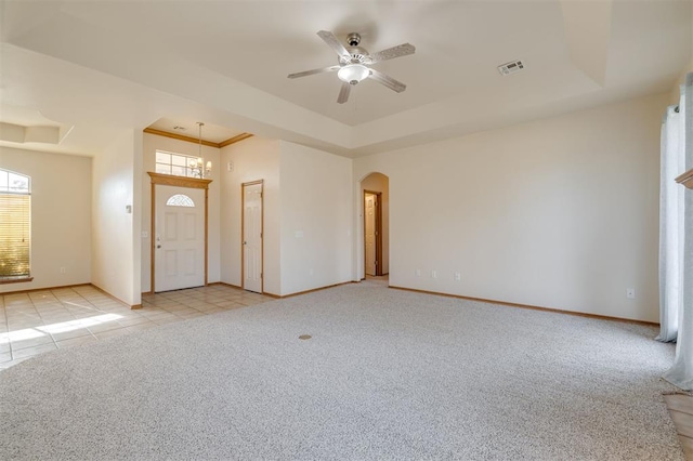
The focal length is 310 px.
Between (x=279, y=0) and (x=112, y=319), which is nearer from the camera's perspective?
(x=279, y=0)

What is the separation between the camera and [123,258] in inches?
208

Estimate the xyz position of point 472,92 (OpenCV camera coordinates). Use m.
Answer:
(1.91, -2.09, 4.64)

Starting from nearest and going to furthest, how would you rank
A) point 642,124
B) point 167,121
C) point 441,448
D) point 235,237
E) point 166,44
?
1. point 441,448
2. point 166,44
3. point 642,124
4. point 167,121
5. point 235,237

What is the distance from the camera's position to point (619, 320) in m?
4.07

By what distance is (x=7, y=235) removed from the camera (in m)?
6.02

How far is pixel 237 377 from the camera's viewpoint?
8.57ft

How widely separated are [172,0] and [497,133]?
4747 millimetres

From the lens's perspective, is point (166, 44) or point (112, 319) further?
point (112, 319)

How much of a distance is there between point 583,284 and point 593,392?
2.55 metres

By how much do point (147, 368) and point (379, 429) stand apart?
2.18 metres

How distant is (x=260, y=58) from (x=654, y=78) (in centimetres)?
456

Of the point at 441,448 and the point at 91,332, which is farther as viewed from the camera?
the point at 91,332

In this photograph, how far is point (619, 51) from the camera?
296 centimetres

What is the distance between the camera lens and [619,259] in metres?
4.12

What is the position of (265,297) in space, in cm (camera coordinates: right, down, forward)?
(-152, 125, 577)

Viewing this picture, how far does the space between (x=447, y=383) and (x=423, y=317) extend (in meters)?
1.88

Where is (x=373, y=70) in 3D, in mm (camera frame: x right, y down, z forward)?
(274, -1648, 3158)

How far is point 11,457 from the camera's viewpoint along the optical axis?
1704 mm

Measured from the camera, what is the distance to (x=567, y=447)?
69.1 inches

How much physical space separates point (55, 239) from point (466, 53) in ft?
27.8

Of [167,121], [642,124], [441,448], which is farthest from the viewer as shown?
[167,121]

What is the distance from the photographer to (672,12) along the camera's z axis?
244cm
